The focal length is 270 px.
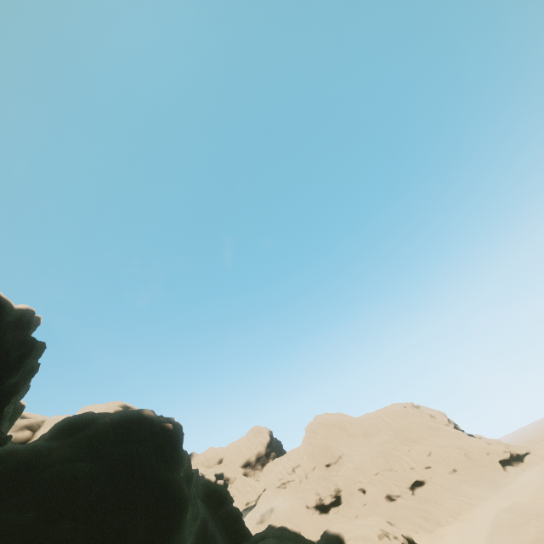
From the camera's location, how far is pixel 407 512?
44.0 m

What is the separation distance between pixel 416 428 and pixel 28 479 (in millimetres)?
61946

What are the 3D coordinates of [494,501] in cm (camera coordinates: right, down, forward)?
(3121, 3216, 3819)

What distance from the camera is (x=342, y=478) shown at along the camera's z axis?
2138 inches

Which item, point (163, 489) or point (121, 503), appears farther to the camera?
point (163, 489)

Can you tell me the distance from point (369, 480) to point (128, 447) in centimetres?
5148

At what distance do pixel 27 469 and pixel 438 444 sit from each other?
60.5 meters

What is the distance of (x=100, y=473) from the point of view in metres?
16.6

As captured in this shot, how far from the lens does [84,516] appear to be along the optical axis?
14.1 metres

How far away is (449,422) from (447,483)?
640 inches

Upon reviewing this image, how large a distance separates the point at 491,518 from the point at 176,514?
43.1 meters

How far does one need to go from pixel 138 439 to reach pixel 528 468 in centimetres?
5793

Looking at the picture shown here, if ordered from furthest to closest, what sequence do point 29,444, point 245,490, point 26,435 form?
1. point 26,435
2. point 245,490
3. point 29,444

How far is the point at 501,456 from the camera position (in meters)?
44.2

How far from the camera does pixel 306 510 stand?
173ft

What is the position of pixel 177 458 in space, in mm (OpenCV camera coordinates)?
(-7203, 14180, 20672)

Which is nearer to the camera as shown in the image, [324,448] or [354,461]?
[354,461]

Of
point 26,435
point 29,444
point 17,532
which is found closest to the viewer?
point 17,532

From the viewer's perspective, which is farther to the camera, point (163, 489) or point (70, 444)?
point (70, 444)

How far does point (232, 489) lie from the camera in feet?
214

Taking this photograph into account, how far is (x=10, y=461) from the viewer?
16.6m

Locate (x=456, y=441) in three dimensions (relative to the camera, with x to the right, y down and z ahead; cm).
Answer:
(3354, 3076, 4934)

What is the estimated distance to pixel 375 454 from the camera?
177 ft
